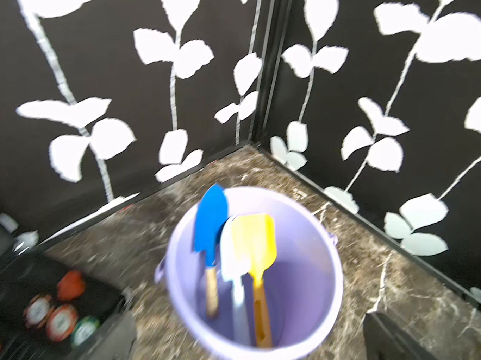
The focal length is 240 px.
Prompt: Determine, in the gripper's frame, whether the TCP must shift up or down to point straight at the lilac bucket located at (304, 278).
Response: down

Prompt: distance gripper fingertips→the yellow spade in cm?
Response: 27.5

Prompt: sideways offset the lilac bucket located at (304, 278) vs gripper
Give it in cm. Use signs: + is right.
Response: +8.4

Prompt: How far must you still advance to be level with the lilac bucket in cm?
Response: 19.6

